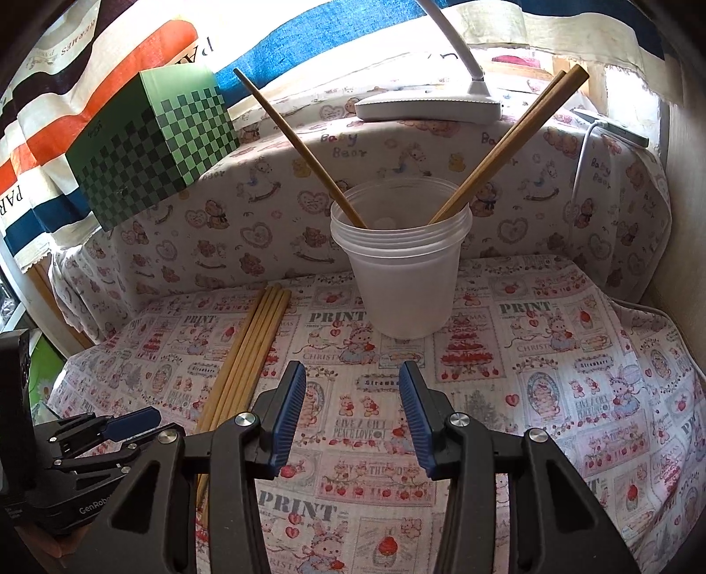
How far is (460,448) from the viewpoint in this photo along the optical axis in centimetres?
6.8

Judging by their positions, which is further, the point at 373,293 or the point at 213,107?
the point at 213,107

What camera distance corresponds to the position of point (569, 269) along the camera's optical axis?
8.48 inches

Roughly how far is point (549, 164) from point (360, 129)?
0.17 metres

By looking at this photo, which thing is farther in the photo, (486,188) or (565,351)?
(486,188)

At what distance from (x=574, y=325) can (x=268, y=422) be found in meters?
0.25

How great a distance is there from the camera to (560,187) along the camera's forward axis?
7.43 inches

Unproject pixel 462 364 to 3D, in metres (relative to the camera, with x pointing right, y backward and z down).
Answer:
(0.082, -0.187, 0.049)

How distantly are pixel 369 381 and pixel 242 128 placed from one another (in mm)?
329

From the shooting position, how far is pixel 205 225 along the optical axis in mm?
258

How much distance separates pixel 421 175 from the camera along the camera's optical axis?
0.693 feet

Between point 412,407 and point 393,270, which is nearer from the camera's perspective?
point 412,407

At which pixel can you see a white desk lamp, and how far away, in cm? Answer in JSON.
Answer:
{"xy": [428, 106], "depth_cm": 17.0}

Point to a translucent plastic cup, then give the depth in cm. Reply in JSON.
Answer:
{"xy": [402, 270], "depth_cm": 16.0}

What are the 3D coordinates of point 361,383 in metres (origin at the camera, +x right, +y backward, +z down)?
(0.006, -0.195, 0.064)

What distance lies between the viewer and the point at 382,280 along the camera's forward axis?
17.4 centimetres

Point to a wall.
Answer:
[689, 221]

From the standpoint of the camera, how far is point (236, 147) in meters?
0.28

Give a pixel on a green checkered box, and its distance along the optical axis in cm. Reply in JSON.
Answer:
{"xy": [150, 146], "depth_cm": 16.5}

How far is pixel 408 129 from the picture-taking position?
18.3 cm

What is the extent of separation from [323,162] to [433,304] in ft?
0.48
